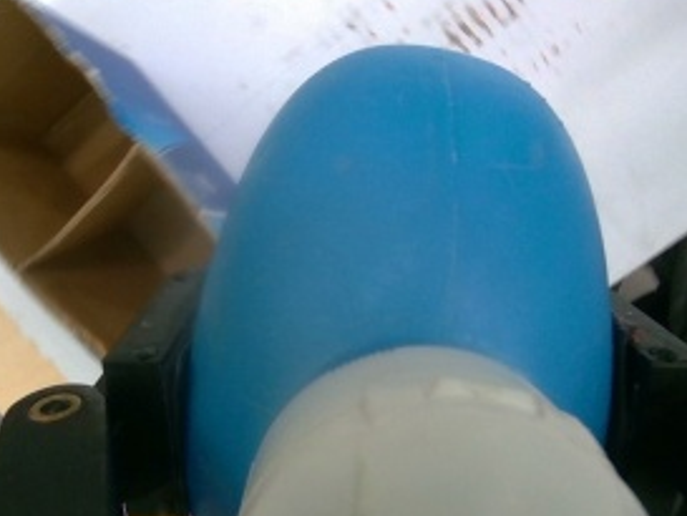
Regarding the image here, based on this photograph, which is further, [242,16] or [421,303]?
[242,16]

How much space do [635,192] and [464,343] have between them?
447mm

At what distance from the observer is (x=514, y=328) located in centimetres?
6.9

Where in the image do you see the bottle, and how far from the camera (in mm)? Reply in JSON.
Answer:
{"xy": [416, 215], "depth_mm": 71}

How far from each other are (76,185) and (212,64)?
0.471 feet

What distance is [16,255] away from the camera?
291 mm

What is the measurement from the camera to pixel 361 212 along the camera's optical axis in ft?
0.235

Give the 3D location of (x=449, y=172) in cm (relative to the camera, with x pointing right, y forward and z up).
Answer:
(1.4, 7.5, 1.2)

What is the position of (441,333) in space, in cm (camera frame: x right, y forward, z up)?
(1.2, 6.7, -0.9)

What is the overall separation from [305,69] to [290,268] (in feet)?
1.253

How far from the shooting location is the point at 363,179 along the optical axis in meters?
0.074

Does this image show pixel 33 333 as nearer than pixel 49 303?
No

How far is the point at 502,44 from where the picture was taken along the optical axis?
425 mm

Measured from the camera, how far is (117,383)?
72 mm

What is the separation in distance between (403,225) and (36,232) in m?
0.324

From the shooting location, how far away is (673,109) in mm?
439

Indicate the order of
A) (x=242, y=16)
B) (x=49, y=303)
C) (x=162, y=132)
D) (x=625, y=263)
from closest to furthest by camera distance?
(x=49, y=303)
(x=162, y=132)
(x=242, y=16)
(x=625, y=263)

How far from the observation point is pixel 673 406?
2.90 inches
